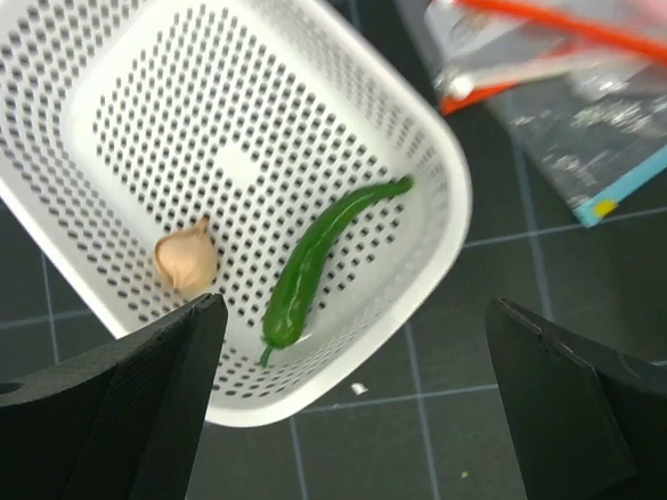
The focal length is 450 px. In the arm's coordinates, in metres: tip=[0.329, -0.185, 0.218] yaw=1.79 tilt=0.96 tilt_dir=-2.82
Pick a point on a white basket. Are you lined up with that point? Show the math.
White basket: pixel (165, 101)
Where the gripper would land, going straight down: (389, 297)
Offset right in the image ≈ -0.191 m
Offset up in the image ≈ 0.161 m
Image right, in the arm's axes = (cos(yaw), sin(yaw)) = (cos(1.79), sin(1.79)) = (-0.217, 0.976)
Image up, in the arm's axes = (-sin(yaw), cos(yaw)) = (-0.976, -0.217)
Move = offset right × image right + offset up × image up = -0.191 × (-0.217, 0.976) + 0.161 × (-0.976, -0.217) = (-0.116, -0.221) m
Target = tip + move = (0.329, -0.185) + (-0.116, -0.221) = (0.213, -0.406) m
Length of the move = √((-0.116)² + (-0.221)²) = 0.250 m
Lined up (within 0.02 m)? 0.250 ≥ 0.02, so no
